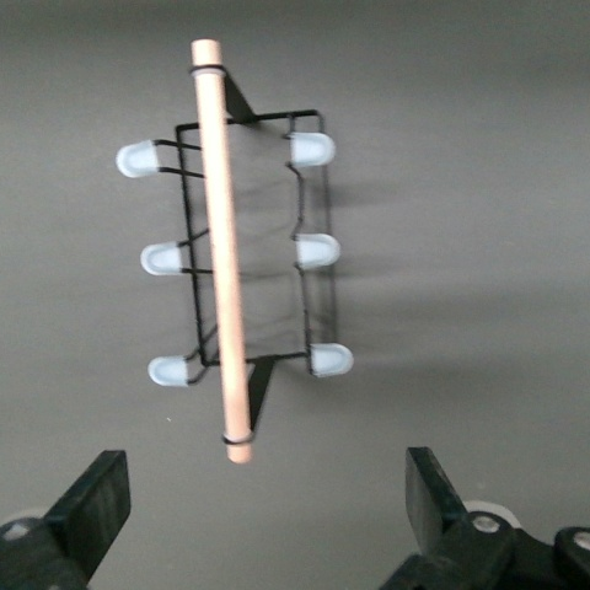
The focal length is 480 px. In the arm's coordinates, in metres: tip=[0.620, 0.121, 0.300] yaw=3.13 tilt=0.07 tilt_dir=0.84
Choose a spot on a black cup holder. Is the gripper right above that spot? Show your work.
Black cup holder: pixel (252, 264)
Spot straight below the gripper: (302, 321)
Offset right in the picture ≈ -0.046 m
Offset up in the picture ≈ 0.055 m
Picture right, in the arm's axes = (cos(yaw), sin(yaw)) = (cos(3.13), sin(3.13)) = (-1.000, 0.012)
Picture up, in the arm's axes = (-sin(yaw), cos(yaw)) = (-0.012, -1.000)
Move = offset right × picture right + offset up × picture up = -0.046 × (-1.000, 0.012) + 0.055 × (-0.012, -1.000) = (0.045, -0.056) m
Target = tip + move = (0.620, 0.121) + (0.045, -0.056) = (0.665, 0.065) m
Distance to move = √(0.045² + (-0.056)²) = 0.072 m
Lined up (within 0.02 m)? 0.072 ≥ 0.02, so no
